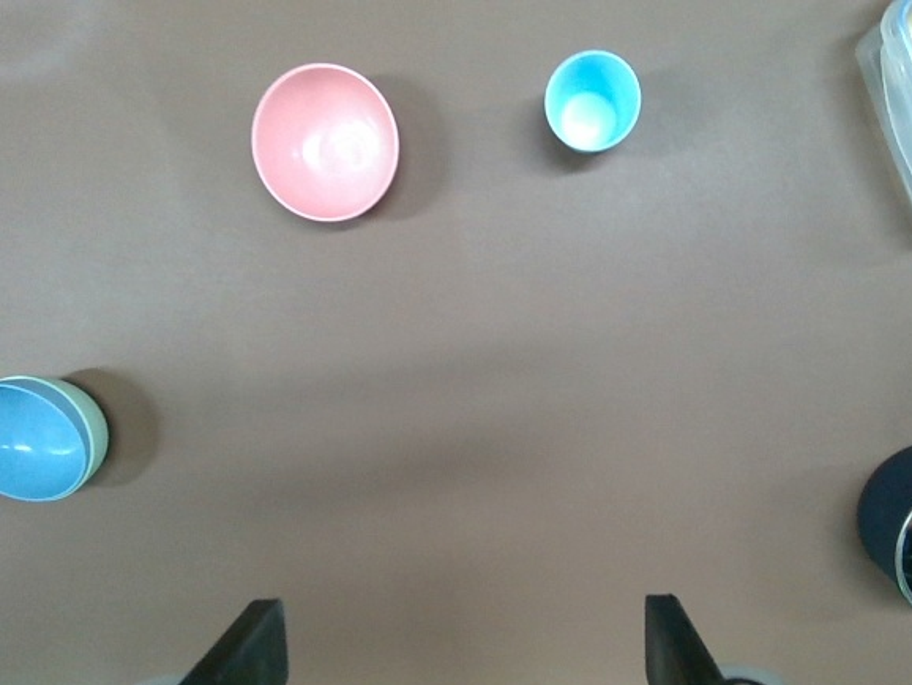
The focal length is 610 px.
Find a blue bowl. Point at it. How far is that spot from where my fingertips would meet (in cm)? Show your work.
Where the fingertips would meet: at (468, 603), depth: about 16.4 cm
Blue bowl: at (594, 93), depth: about 56.0 cm
Forward = object depth - fingertip depth = 56.0 - 16.4 = 39.6 cm
Right of the fingertips: about 8.9 cm
Down from the fingertips: about -32.4 cm
Distance = sqrt(forward^2 + right^2 + down^2) = sqrt(39.6^2 + 8.9^2 + (-32.4)^2) = 51.9 cm
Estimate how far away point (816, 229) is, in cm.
57.2
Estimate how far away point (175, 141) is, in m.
0.607
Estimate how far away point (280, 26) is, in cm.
57.6
